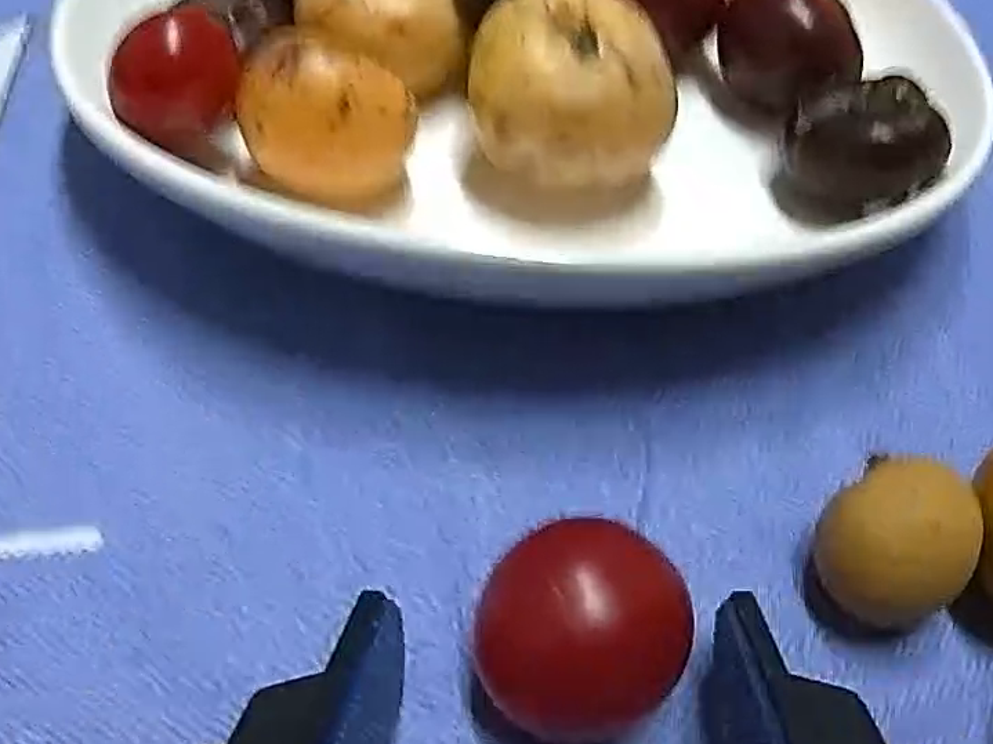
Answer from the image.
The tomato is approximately 3.2 centimetres in width.
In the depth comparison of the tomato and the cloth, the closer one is the tomato.
